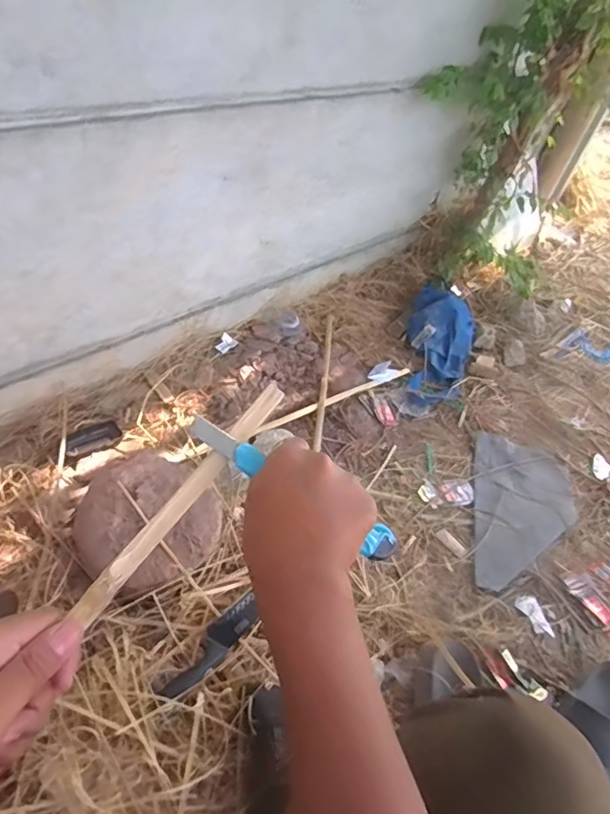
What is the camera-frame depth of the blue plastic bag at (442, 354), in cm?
139.7
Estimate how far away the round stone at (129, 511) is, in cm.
87.1
